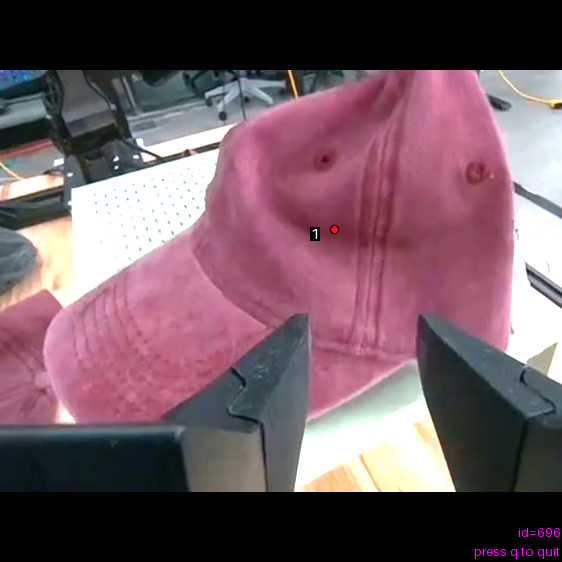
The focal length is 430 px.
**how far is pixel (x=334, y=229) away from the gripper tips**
69 mm

